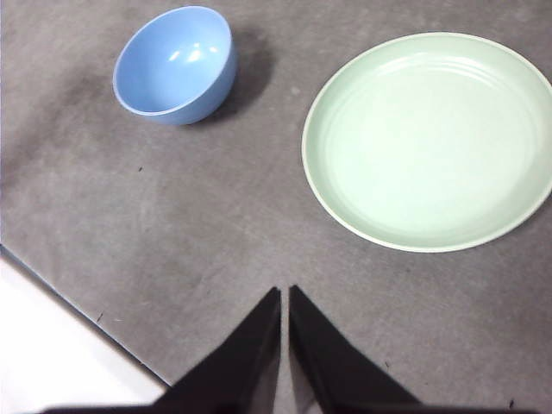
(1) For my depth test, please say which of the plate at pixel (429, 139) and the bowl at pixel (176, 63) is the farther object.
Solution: the bowl
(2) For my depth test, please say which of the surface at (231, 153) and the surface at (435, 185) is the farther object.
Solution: the surface at (231, 153)
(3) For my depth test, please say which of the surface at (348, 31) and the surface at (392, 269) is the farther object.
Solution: the surface at (348, 31)
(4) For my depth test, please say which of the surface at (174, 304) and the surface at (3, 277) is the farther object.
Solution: the surface at (3, 277)
